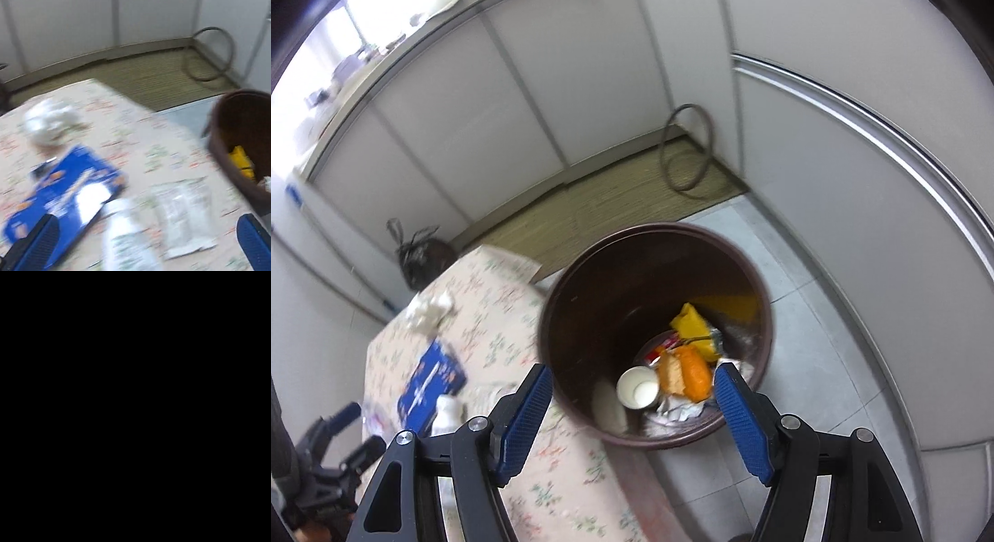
Between the blue box near (68,198) and the white bottle near (133,270), the more distant from the lens is the blue box.
The camera's distance to the woven mat near (142,73) comes out to 34.6 inches.
The distance from the point at (5,70) to the point at (17,35) is 6.1 inches.
Checking the point at (5,70) against the point at (246,0), the one with less depth is the point at (246,0).
In the real scene, the point at (246,0) and the blue box near (68,198) are separated by 32.4 inches, point to point.
Between the point at (17,35) and the point at (84,127), the greater distance from the camera belongs to the point at (17,35).
